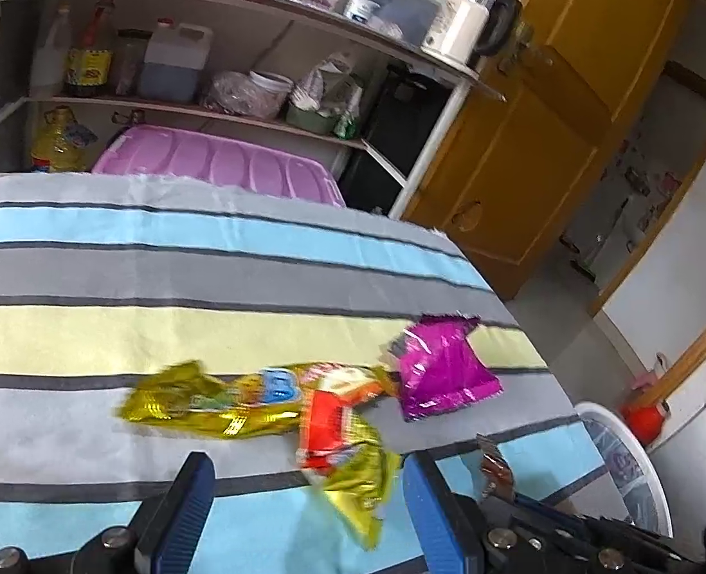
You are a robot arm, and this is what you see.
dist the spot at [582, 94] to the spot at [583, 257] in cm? 255.6 cm or so.
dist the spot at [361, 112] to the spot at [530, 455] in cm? 117.7 cm or so.
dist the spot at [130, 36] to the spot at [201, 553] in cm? 106.8 cm or so.
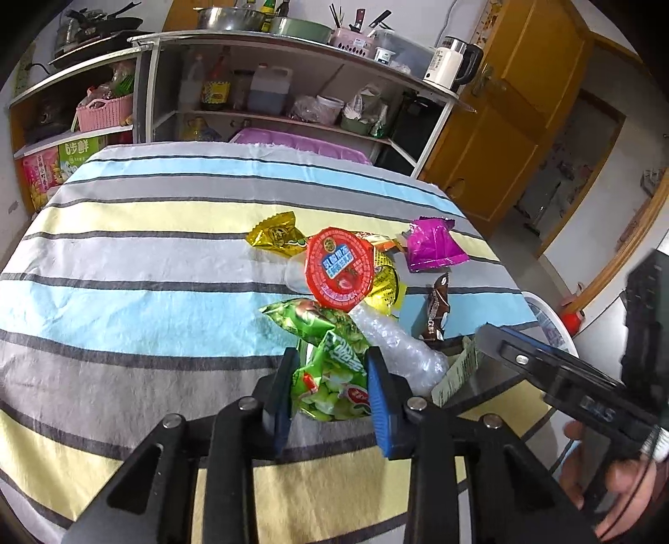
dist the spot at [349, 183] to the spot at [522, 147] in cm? 136.5 cm or so.
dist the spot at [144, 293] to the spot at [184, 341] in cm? 4.5 cm or so.
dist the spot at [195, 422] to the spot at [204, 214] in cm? 17.5 cm or so.
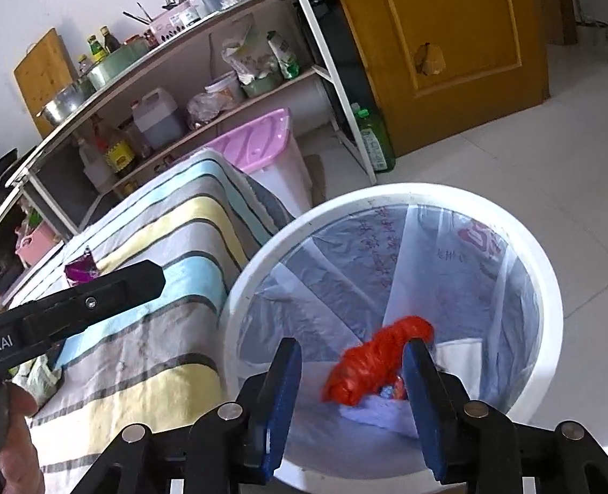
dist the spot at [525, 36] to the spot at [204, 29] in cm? 115.9 cm or so.
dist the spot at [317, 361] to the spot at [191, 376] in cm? 17.4 cm or so.
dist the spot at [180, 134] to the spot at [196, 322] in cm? 112.0 cm or so.
